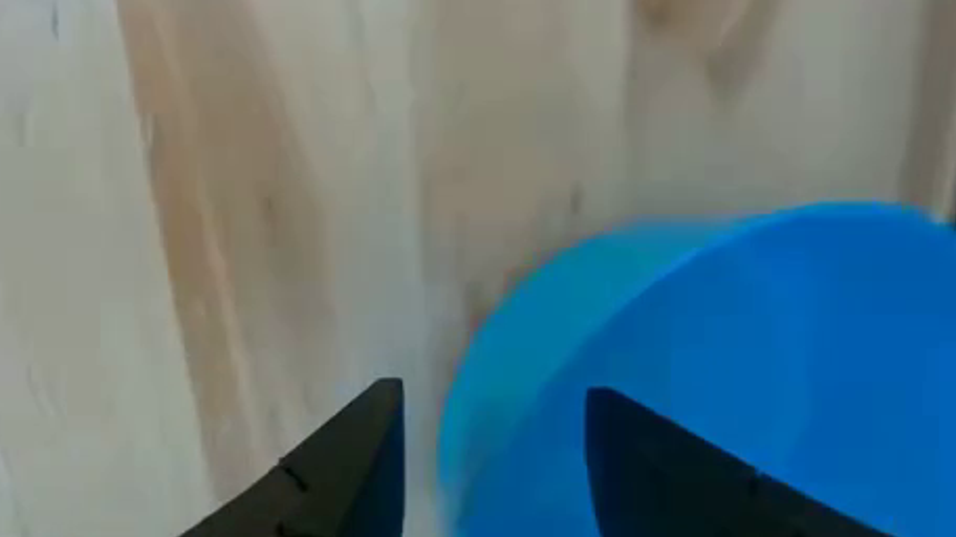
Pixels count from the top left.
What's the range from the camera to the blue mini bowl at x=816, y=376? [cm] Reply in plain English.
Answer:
The blue mini bowl at x=816, y=376 sits about 15.0 cm away.
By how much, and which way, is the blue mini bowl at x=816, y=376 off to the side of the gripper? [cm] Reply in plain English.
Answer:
7.3 cm right, more or less.
